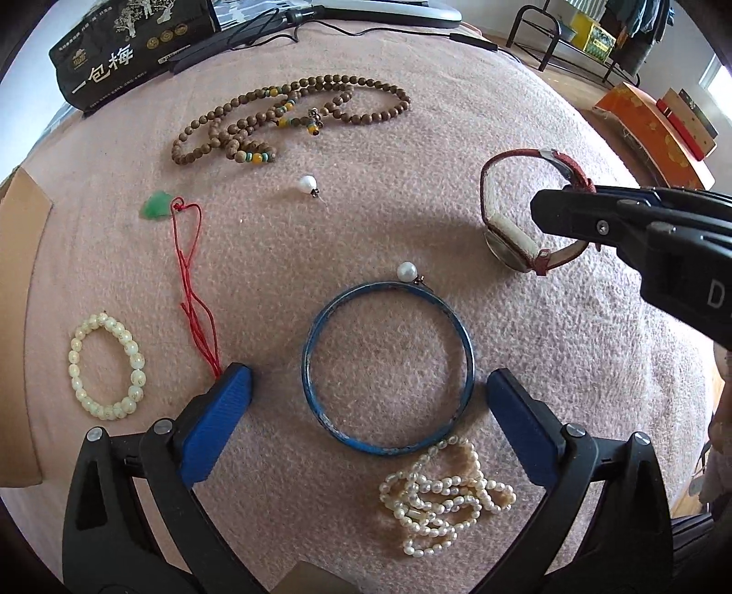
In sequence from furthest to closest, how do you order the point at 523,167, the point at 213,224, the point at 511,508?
the point at 523,167 → the point at 213,224 → the point at 511,508

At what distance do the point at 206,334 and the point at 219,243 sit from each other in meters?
0.043

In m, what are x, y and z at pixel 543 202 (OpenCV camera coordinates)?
(0.070, -0.034, 0.093)

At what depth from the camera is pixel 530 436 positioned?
2.69 inches

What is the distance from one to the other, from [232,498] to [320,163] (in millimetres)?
166

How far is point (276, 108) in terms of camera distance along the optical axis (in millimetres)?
146

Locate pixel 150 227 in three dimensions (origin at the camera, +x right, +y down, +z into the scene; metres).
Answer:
(-0.120, -0.034, 0.121)

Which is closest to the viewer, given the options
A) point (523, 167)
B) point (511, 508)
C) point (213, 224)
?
point (511, 508)

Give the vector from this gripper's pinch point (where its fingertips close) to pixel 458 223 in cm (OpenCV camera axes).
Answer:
(4.5, -6.7, 0.2)

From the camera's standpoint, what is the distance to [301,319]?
110mm

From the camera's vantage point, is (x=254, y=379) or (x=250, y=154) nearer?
(x=254, y=379)

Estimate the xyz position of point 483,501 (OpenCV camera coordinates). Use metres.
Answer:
(0.049, 0.089, 0.085)

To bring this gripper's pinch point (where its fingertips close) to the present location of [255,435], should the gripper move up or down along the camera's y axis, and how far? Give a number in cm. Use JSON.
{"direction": "down", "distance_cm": 2.2}

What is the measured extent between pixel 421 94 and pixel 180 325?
8.56 inches

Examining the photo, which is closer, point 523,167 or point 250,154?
point 250,154

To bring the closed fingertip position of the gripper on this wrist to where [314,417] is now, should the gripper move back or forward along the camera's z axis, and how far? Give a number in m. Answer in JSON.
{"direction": "back", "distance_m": 0.033}

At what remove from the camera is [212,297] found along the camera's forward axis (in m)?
0.110

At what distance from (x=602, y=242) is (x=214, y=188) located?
179 millimetres

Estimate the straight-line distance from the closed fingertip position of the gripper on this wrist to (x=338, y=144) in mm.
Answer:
119

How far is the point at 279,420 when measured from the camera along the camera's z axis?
95mm

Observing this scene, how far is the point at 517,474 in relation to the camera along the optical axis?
0.091 meters

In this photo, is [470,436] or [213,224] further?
[213,224]

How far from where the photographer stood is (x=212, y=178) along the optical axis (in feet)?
0.440

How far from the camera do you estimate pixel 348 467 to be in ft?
0.299

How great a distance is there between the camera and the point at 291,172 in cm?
13.6

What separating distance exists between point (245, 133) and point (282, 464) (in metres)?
0.173
